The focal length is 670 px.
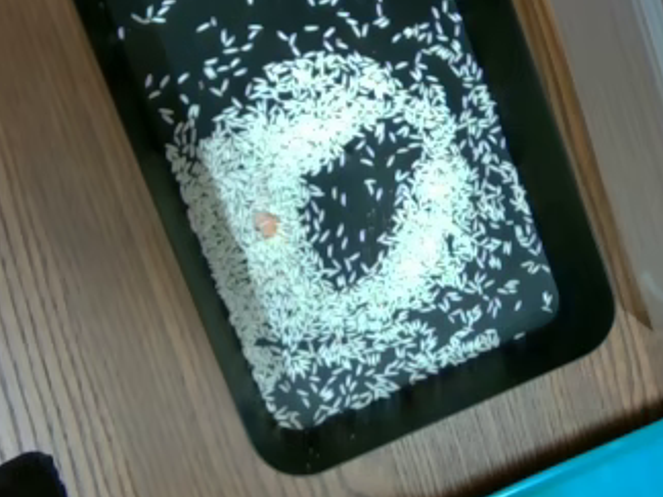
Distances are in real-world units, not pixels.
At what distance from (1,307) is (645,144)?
31.4 centimetres

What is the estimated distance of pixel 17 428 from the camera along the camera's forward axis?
32.6cm

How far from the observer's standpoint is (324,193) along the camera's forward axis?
0.338m

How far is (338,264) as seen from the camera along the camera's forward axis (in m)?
0.340

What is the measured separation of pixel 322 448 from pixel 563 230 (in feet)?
0.546

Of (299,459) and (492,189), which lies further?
(492,189)

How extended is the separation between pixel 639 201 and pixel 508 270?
76mm

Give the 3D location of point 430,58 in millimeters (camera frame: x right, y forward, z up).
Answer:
(52, 344, 99)

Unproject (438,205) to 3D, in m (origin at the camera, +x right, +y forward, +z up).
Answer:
(0.057, 0.345, 0.022)

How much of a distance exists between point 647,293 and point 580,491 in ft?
0.381

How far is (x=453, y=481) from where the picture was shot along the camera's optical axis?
35.1 centimetres

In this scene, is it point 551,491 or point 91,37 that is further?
point 551,491

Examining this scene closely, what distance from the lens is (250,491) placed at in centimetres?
33.9

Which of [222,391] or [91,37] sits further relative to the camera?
[222,391]

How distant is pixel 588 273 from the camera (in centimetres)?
33.2

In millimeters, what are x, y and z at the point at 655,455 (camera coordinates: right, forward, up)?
(184, 361, -117)

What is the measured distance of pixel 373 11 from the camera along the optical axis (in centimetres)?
34.1

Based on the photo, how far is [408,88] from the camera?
1.125ft

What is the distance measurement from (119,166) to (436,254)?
16.4cm

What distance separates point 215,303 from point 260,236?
4.0 cm

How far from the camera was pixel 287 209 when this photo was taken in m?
0.336
